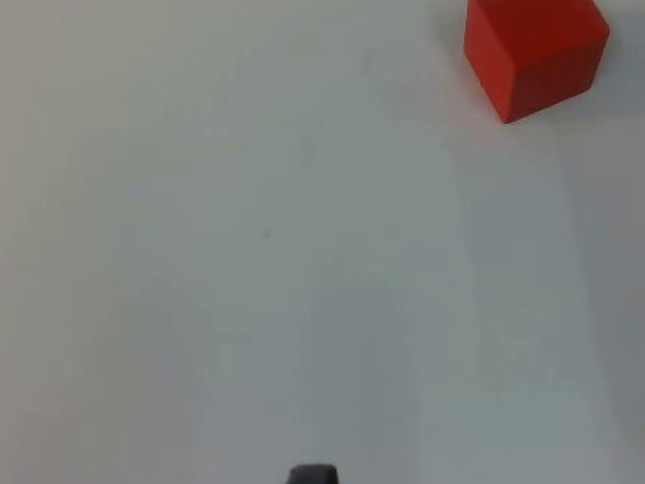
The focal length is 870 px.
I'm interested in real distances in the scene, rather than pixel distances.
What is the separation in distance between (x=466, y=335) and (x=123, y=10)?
10.01 inches

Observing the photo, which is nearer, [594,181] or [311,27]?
[594,181]

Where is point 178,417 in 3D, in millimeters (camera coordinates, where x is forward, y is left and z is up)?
(385, 63, -77)

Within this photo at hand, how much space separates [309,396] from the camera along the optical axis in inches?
15.08

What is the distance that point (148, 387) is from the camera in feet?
1.29

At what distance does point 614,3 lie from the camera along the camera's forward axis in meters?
0.45

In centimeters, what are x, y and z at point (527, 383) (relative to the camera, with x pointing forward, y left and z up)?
(37.6, -8.9, -6.2)

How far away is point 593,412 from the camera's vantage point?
0.37 m

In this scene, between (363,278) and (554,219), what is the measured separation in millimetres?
94

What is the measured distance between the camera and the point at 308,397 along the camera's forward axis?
0.38 meters

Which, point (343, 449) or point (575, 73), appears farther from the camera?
point (575, 73)

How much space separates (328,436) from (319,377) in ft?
0.09

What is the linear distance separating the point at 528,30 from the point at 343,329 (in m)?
0.16

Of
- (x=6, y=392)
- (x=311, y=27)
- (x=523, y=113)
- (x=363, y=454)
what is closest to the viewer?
(x=363, y=454)

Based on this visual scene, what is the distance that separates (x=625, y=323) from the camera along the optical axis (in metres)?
0.38

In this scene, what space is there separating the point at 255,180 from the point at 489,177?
113 millimetres

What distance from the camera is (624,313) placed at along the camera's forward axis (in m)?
0.38

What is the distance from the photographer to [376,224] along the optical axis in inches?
16.31

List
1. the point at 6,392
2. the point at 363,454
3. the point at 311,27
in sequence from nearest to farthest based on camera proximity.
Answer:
the point at 363,454, the point at 6,392, the point at 311,27

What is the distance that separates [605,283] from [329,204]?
0.438ft

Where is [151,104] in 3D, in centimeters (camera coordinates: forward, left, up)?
(45.4, 8.7, 7.0)

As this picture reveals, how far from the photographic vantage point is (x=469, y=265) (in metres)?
0.40

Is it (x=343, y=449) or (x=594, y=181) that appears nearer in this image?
(x=343, y=449)
